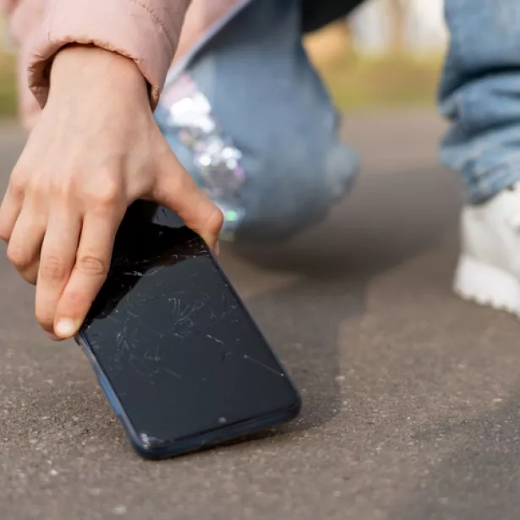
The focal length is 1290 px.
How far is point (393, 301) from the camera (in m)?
0.787
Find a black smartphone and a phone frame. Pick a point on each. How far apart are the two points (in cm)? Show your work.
Black smartphone: pixel (180, 345), depth ≈ 54.2 cm
Phone frame: pixel (206, 435), depth ≈ 51.4 cm
Difference across the image ≈ 3.6 cm
Depth difference = 54.2 - 51.4 = 2.8 cm
Straight-line distance = √(difference across the image² + depth difference²) = √(3.6² + 2.8²) = 4.6 cm
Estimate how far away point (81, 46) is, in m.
0.572
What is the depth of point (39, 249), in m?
0.550
